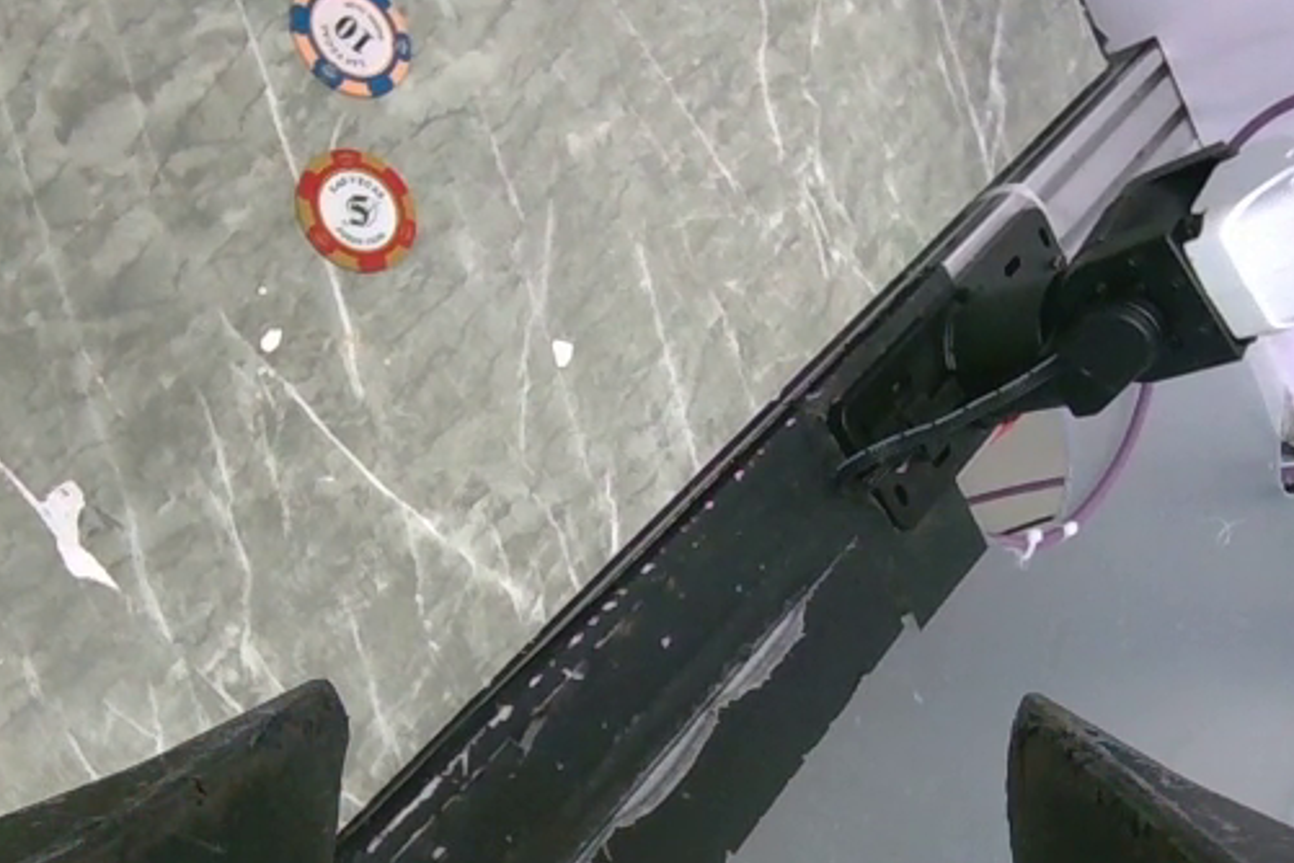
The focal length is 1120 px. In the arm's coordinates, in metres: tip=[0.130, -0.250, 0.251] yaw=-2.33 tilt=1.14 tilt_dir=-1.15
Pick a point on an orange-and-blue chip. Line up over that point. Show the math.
Orange-and-blue chip: at (347, 21)
Going straight down, the gripper lands at: (197, 698)
Error right in the image: about 0.030 m
Error up in the image: about 0.224 m
Image right, in the arm's axes = (cos(yaw), sin(yaw)) = (cos(-2.33), sin(-2.33)) = (-0.688, -0.725)
Image up, in the arm's axes = (-sin(yaw), cos(yaw)) = (0.725, -0.688)
Move = error right * image right + error up * image up = 0.030 * (-0.688, -0.725) + 0.224 * (0.725, -0.688) = (0.142, -0.176) m
Goal = tip + move = (0.130, -0.250) + (0.142, -0.176) = (0.272, -0.426) m
Distance to move = sqrt(0.142^2 + (-0.176)^2) = 0.226 m
Lined up already (within 0.02 m)? 0.226 >= 0.02, so no
